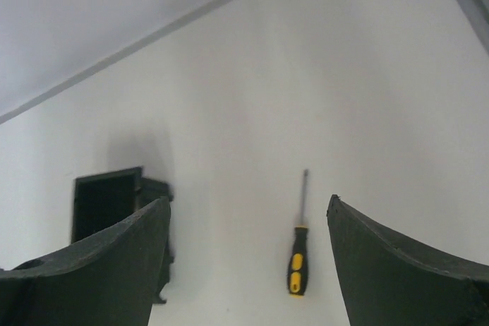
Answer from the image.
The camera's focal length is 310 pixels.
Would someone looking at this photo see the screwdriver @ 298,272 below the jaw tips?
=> yes
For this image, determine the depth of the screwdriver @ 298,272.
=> roughly 14 inches
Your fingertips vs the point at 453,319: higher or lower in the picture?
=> higher
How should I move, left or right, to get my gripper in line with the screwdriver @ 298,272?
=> right
